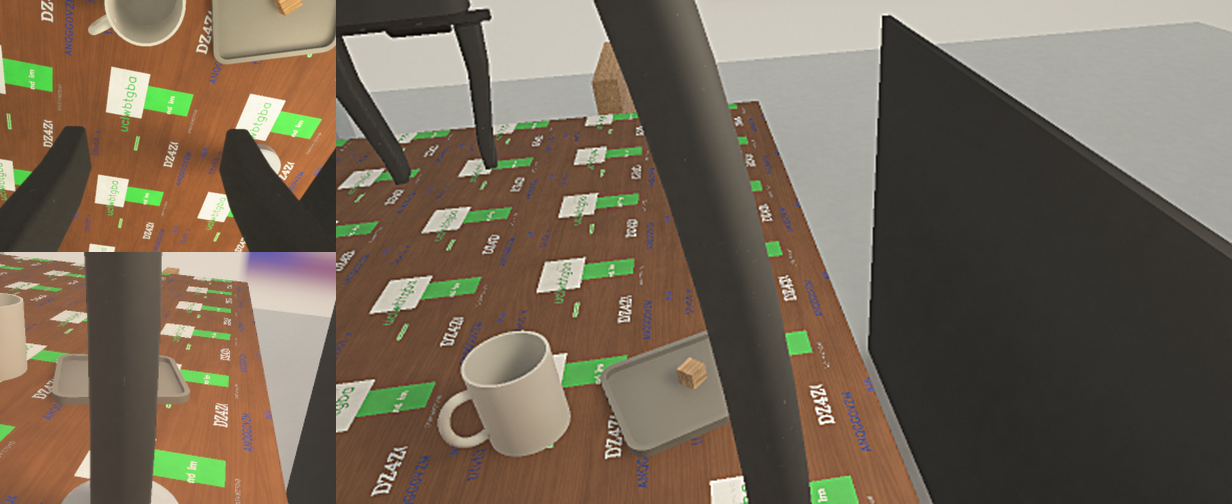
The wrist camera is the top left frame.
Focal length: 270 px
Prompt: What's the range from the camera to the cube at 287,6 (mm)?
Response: 346 mm

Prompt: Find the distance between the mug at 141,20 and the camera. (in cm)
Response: 36.9 cm

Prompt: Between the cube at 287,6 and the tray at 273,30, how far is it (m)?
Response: 0.042 m

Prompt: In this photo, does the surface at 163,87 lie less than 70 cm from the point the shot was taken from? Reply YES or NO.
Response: YES

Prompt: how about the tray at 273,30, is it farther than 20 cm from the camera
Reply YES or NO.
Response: YES

